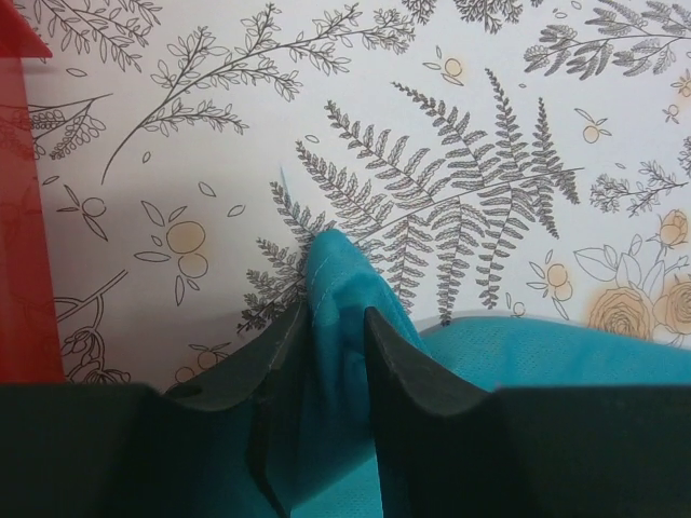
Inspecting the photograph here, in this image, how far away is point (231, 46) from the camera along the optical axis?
149 millimetres

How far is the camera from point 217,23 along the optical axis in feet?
0.486

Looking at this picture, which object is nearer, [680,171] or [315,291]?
[315,291]

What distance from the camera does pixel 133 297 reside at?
0.464 ft

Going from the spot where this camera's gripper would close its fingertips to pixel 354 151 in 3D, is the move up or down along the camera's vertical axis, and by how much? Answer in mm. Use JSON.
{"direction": "up", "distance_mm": 60}

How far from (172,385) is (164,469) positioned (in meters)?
0.118

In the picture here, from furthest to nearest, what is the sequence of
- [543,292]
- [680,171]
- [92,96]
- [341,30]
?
[680,171] > [543,292] > [341,30] > [92,96]

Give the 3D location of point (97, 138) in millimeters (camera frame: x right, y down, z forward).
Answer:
(-79, -41, 138)

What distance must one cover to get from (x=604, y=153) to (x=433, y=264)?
0.330 ft

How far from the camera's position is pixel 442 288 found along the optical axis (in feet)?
0.562

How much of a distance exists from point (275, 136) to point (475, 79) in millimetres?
88

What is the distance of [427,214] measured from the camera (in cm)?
16.9

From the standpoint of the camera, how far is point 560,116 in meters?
0.186

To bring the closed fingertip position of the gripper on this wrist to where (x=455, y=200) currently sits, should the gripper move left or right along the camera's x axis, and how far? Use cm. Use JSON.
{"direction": "right", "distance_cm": 4.9}

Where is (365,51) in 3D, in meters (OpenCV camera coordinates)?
(0.011, -0.082, 0.162)

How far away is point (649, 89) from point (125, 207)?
9.29 inches

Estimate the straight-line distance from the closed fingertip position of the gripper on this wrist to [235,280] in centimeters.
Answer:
3.6

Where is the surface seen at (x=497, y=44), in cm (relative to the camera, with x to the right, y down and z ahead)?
(6.8, -9.2, 17.8)

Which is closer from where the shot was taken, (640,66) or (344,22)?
(344,22)

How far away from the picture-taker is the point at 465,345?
0.169 meters

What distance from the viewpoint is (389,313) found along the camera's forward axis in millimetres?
155

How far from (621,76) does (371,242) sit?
14.6cm

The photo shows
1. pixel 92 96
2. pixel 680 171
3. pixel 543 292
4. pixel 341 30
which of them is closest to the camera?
pixel 92 96

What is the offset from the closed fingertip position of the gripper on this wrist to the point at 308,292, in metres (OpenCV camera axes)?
(-0.009, -0.007, 0.003)

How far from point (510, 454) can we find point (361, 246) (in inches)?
5.21

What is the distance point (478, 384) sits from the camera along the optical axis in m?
0.169
